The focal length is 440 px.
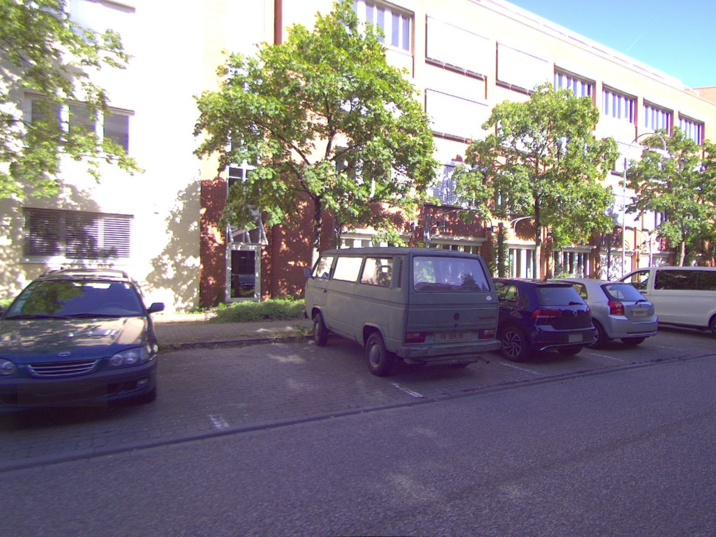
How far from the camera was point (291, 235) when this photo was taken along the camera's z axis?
17.8 metres

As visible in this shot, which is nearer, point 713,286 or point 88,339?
point 88,339

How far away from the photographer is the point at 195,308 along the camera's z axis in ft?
51.0

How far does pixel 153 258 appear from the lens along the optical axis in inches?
611

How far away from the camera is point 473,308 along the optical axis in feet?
21.3

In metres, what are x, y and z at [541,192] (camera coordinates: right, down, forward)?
(6.95, -2.78, 16.36)

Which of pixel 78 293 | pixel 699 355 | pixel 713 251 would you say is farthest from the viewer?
pixel 713 251

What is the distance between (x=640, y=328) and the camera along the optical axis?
9.13 metres

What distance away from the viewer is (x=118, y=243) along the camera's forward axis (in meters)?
15.3

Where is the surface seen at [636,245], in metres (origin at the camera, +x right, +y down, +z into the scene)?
(19.11, -1.50, 29.45)

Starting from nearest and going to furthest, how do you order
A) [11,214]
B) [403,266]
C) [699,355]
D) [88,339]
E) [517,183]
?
1. [88,339]
2. [403,266]
3. [699,355]
4. [11,214]
5. [517,183]

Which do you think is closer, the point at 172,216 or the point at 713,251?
the point at 172,216

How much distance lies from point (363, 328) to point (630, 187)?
97.3 ft

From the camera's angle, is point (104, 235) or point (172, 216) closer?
point (172, 216)

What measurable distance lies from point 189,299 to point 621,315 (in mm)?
13513

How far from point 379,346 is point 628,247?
29538 millimetres

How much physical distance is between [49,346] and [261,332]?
16.9 ft

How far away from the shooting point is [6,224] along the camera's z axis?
13.7 m

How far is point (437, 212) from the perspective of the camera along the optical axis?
2147cm

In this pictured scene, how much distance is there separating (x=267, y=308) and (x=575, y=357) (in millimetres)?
7792

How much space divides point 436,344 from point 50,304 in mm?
5427

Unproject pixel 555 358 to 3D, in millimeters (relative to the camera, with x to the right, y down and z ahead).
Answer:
(3630, 1579, 7920)

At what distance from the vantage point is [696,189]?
21502mm
